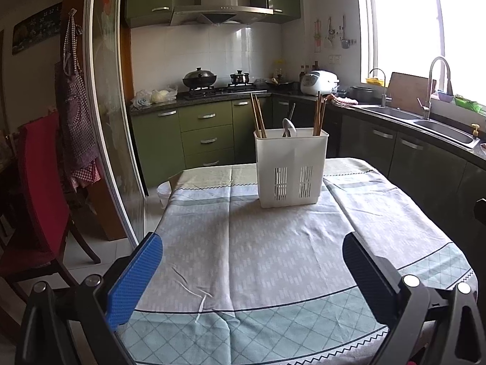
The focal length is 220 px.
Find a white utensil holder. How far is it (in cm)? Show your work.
Location: (290, 169)
Opposite edges: (256, 169), (324, 164)
Span in pixels = √((324 − 256)² + (169 − 164)²) = 68 px
Physical span ≈ 13.7 cm
Depth = focal length × physical span / span in pixels = 220 × 13.7 / 68 = 44.3 cm
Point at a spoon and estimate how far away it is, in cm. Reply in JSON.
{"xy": [288, 128], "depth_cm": 44.0}
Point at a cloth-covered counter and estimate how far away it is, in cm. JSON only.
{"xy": [289, 261], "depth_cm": 33.0}
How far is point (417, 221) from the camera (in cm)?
37.7
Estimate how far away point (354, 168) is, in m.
0.623
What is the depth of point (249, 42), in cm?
214.5
